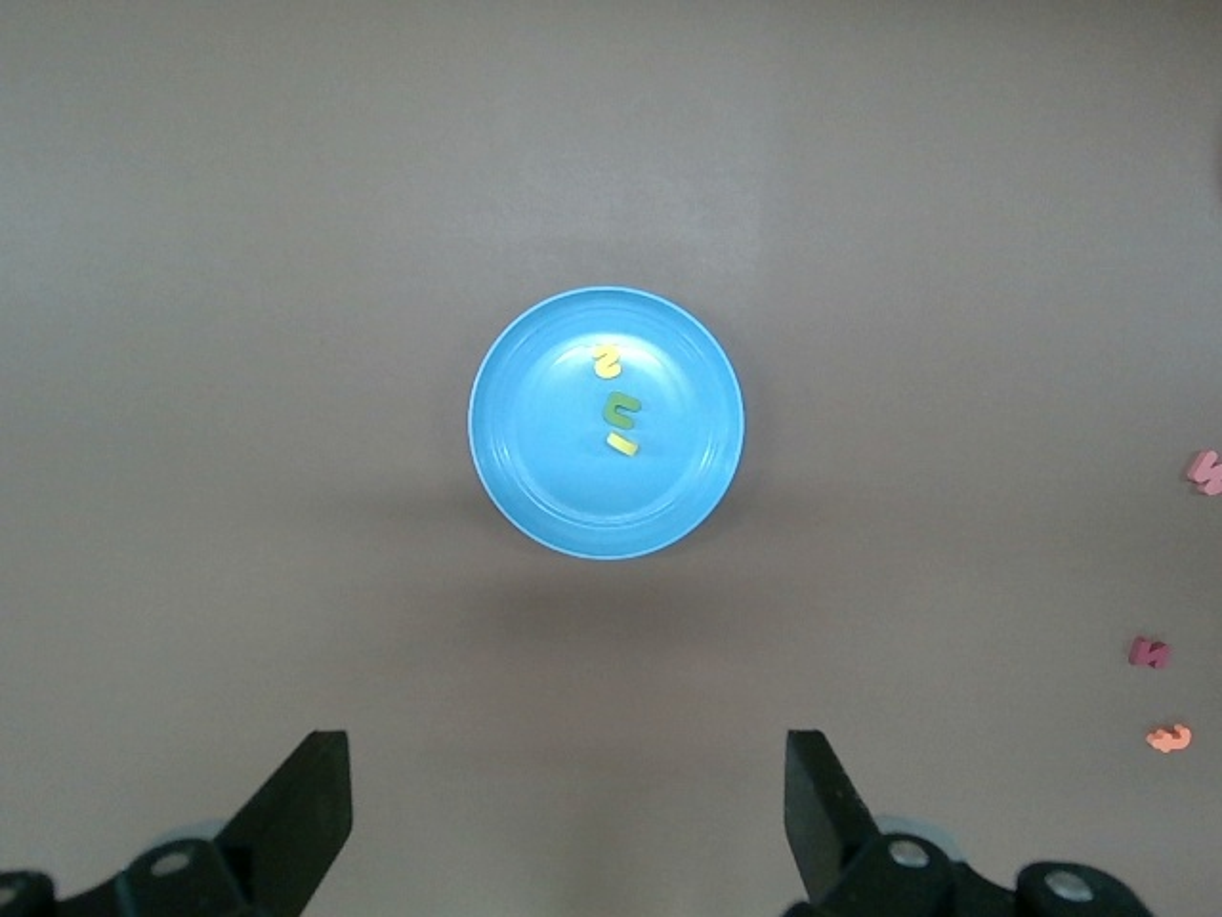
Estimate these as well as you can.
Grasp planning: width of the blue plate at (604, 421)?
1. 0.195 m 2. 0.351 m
1
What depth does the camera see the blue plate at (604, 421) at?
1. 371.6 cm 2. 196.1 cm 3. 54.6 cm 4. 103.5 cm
3
